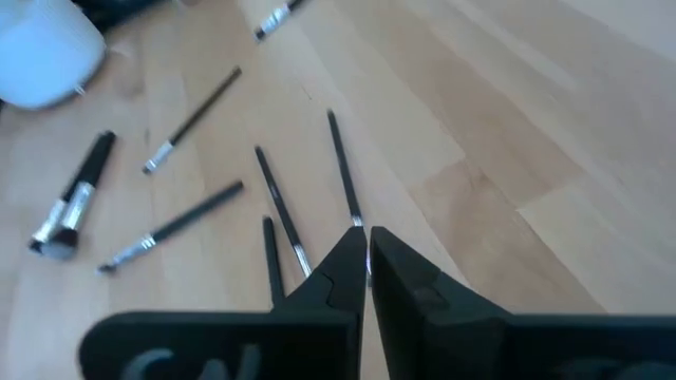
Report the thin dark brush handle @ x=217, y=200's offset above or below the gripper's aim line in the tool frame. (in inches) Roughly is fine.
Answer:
2 down
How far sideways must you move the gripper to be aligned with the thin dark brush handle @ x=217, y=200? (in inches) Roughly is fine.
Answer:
4 to the left
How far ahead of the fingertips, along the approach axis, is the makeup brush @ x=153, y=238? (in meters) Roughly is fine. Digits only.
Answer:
0.14
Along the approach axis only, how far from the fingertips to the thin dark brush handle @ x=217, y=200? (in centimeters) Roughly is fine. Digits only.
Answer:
16
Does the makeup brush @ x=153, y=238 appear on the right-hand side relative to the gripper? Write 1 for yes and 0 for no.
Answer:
0
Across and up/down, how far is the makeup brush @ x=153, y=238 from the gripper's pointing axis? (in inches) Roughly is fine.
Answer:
6 to the left, 3 down
